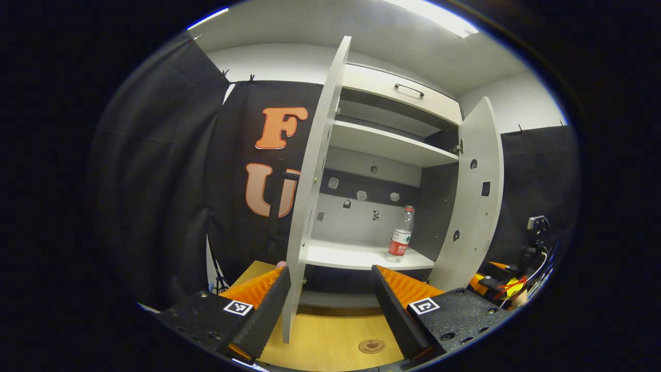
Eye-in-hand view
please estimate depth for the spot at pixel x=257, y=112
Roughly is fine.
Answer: 82 cm.
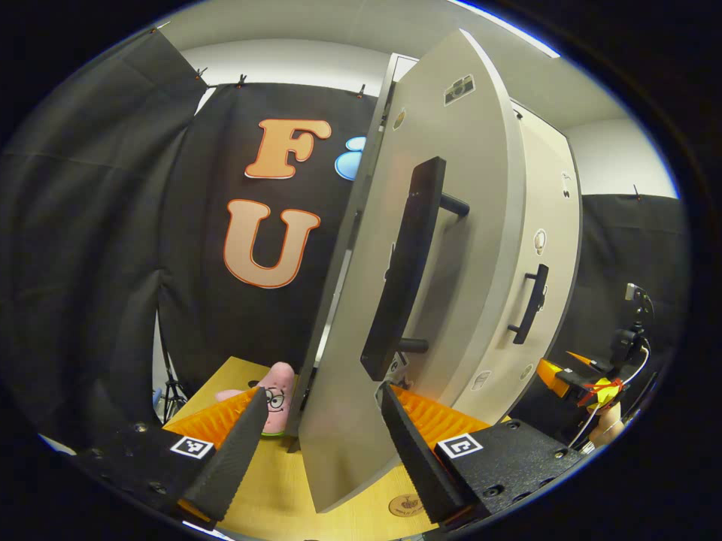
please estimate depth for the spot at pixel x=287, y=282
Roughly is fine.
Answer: 74 cm.
